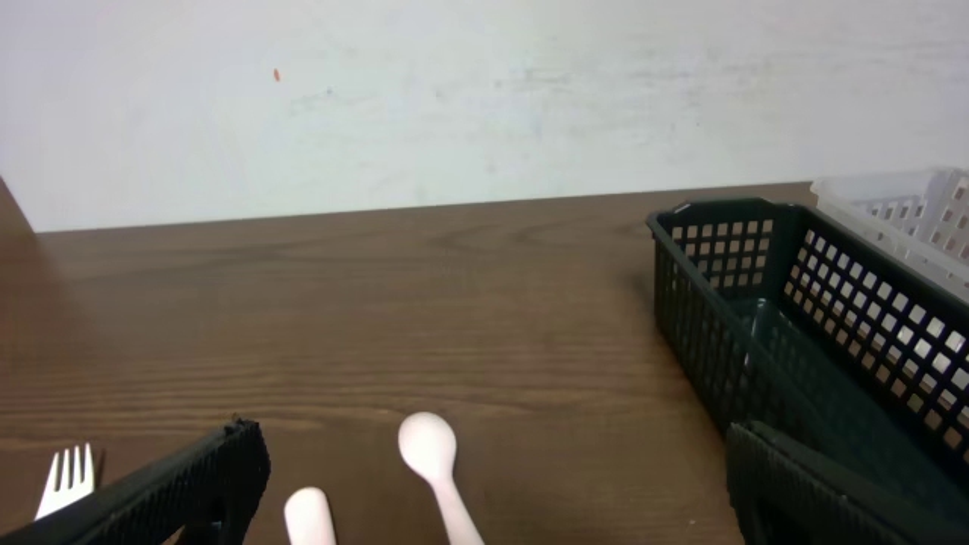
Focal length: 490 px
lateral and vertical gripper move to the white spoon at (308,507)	Left 9.9 cm, down 16.1 cm
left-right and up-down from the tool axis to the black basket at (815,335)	Right 23.8 cm, down 12.5 cm
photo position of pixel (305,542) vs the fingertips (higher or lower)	Lower
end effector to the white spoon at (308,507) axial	11.3 cm
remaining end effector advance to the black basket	23.0 cm
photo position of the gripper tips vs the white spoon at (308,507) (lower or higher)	Higher
